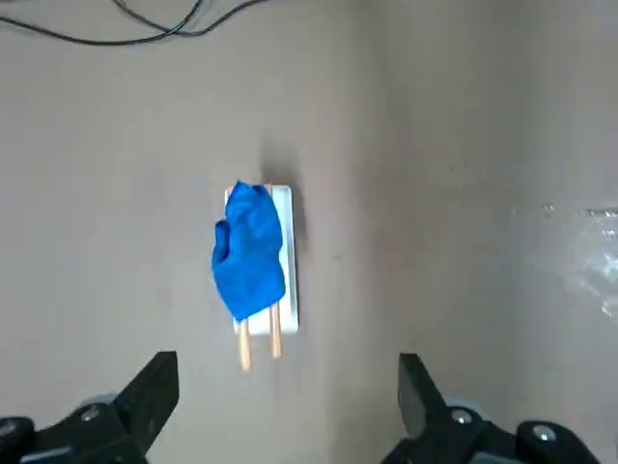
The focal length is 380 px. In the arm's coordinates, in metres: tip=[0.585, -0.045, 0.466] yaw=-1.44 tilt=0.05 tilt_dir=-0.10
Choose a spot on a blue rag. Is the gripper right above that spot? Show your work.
Blue rag: at (247, 271)
Going straight down, the gripper lands at: (307, 245)
Gap right in the picture: about -0.068 m
Gap up in the picture: about -0.012 m
Picture right, in the arm's axes = (cos(yaw), sin(yaw)) = (cos(-1.44), sin(-1.44)) = (0.130, -0.991)
Picture up, in the arm's axes = (-sin(yaw), cos(yaw)) = (0.991, 0.130)
Move = gap right * picture right + gap up * picture up = -0.068 * (0.130, -0.991) + (-0.012) * (0.991, 0.130) = (-0.021, 0.066) m
Goal = tip + move = (0.585, -0.045) + (-0.021, 0.066) = (0.564, 0.021) m
Distance to move = sqrt((-0.021)^2 + 0.066^2) = 0.069 m
Lined up (within 0.02 m)? 0.069 >= 0.02, so no
